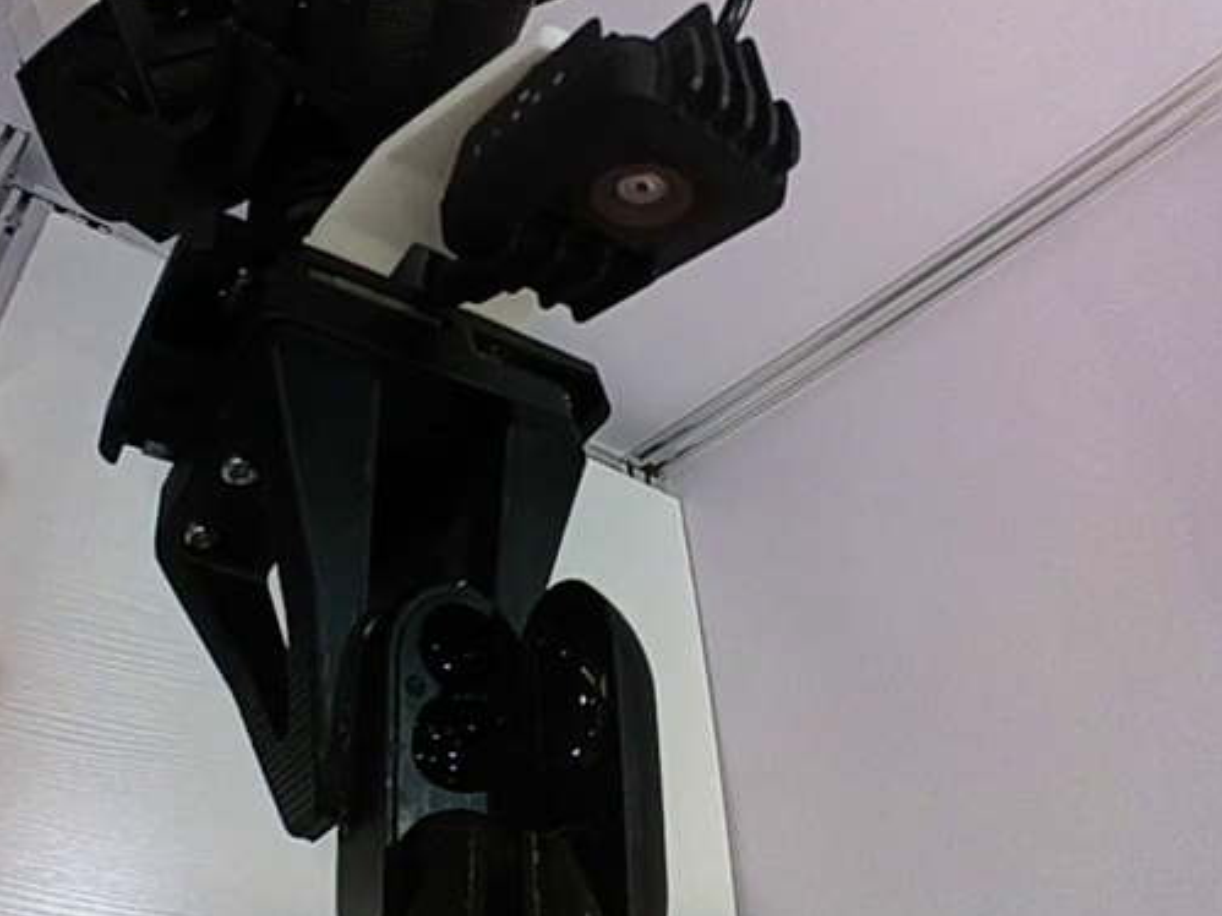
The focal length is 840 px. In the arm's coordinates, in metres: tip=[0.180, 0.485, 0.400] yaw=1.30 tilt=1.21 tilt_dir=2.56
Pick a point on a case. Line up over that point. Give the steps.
Case: pixel (442, 709)
Going straight down, the gripper lands at: (14, 914)
Error right in the image ~ -0.001 m
Error up in the image ~ 0.023 m
Image right, in the arm's axes = (cos(yaw), sin(yaw)) = (cos(1.30), sin(1.30)) = (0.267, 0.964)
Image up, in the arm's axes = (-sin(yaw), cos(yaw)) = (-0.964, 0.267)
Move = error right * image right + error up * image up = -0.001 * (0.267, 0.964) + 0.023 * (-0.964, 0.267) = (-0.022, 0.005) m
New position = tip + move = (0.180, 0.485) + (-0.022, 0.005) = (0.158, 0.490) m
Length of the move = sqrt((-0.022)**2 + 0.005**2) = 0.023 m
Lined up before moving (within 0.02 m)? 0.023 >= 0.02, so no
